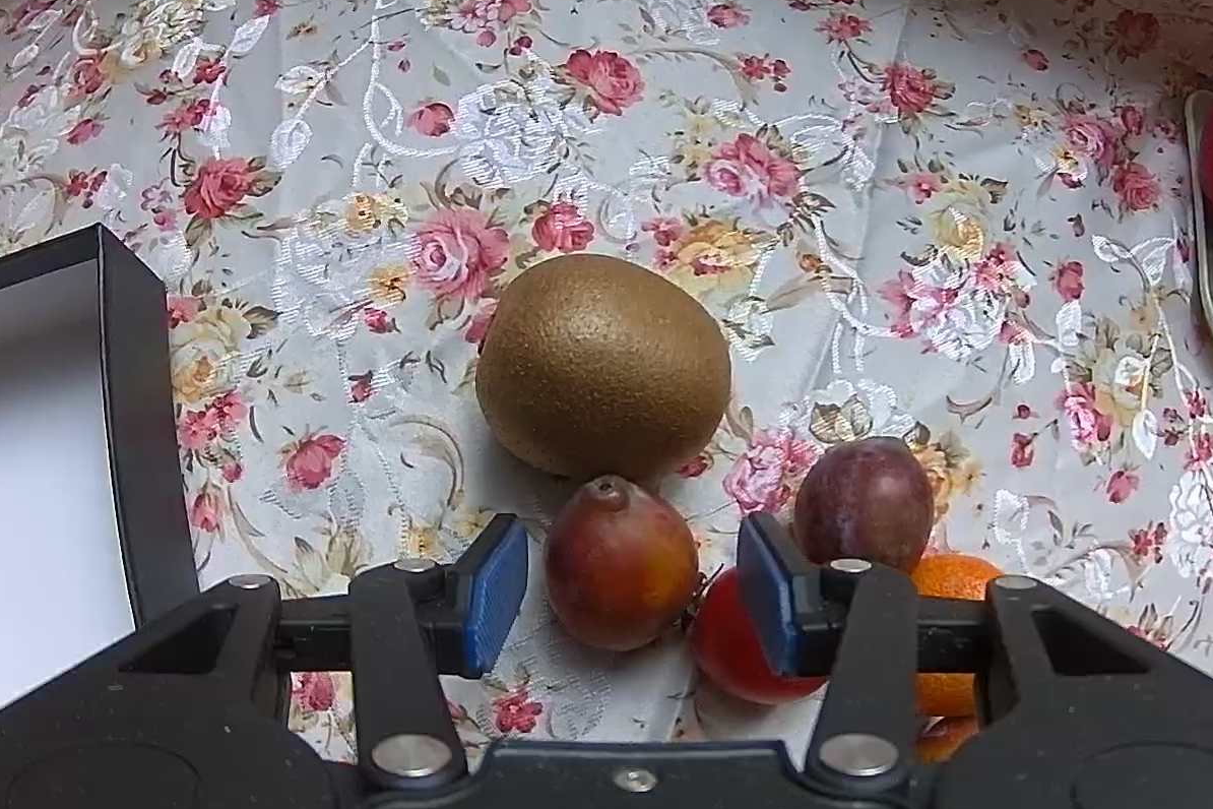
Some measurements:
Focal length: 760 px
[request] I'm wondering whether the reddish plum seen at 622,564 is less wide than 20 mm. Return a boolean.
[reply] False
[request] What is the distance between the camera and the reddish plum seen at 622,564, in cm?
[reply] I'd say 14.9 cm.
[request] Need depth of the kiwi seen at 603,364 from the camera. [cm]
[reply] Around 15.1 cm.
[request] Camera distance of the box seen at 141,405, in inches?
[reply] 5.8 in or so.
